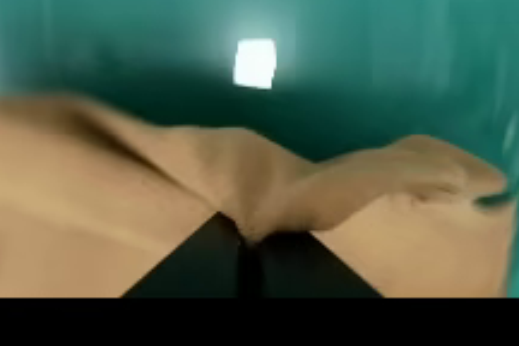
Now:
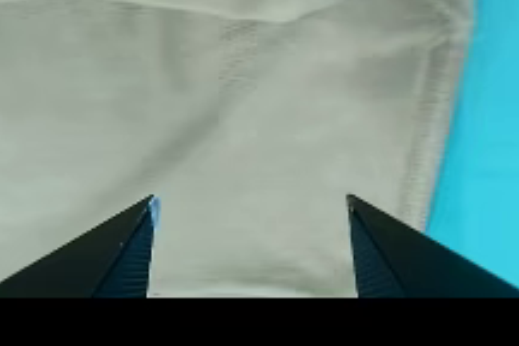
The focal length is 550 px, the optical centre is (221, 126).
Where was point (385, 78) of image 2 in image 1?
out of view
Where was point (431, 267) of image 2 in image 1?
on the gripper
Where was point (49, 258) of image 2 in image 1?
on the gripper
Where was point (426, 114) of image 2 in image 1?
out of view
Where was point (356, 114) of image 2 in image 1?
out of view
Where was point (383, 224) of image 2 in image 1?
on the gripper
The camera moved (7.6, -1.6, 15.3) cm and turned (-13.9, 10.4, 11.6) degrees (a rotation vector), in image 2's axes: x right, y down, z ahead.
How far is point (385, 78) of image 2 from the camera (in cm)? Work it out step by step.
Match in image 1: out of view, so can't triangulate
Depth ≈ 27.0 cm
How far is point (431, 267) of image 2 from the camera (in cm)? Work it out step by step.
Match in image 1: it moves with the camera, so can't triangulate
Depth ≈ 11.5 cm
